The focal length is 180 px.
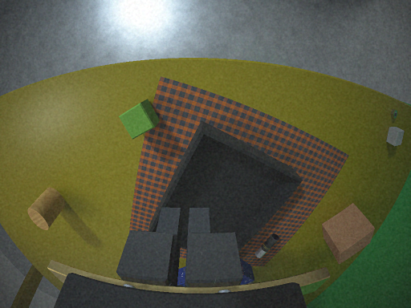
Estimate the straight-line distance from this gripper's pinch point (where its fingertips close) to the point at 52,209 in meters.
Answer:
0.222

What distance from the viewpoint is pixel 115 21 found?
580 millimetres

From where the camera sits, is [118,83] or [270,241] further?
[270,241]

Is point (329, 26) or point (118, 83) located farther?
point (329, 26)

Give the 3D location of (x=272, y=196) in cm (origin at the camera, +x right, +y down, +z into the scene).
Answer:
(8.2, 5.2, 20.9)

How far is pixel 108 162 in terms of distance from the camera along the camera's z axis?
0.188 meters

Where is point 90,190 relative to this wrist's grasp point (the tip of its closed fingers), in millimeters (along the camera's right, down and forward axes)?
(-140, 11, 101)

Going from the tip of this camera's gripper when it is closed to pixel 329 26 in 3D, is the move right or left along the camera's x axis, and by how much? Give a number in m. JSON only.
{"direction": "right", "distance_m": 0.631}

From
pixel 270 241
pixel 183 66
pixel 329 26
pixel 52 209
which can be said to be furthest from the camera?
pixel 329 26

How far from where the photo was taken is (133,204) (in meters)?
0.214

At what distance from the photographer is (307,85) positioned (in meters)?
0.159

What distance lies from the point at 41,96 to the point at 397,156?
572mm

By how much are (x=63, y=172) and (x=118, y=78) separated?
15.1cm

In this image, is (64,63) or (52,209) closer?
(52,209)

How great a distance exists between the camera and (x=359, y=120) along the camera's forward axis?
0.578 ft

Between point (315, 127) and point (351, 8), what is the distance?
1.078 meters

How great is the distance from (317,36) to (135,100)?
3.021 ft

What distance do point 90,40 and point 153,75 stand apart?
798 mm

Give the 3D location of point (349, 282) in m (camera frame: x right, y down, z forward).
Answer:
(0.517, 0.462, 0.385)

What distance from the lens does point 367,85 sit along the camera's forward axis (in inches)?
28.31

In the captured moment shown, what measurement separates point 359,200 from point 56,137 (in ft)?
1.580

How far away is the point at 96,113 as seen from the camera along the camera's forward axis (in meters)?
0.163

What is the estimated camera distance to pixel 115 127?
171 millimetres

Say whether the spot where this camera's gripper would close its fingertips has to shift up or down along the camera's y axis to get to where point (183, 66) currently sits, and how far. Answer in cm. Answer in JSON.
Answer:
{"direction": "up", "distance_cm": 11.5}

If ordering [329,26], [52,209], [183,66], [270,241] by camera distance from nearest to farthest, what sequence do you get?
[183,66], [52,209], [270,241], [329,26]

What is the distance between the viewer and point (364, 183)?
0.223m

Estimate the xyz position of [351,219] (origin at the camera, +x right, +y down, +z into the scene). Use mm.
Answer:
(243, 109, 220)
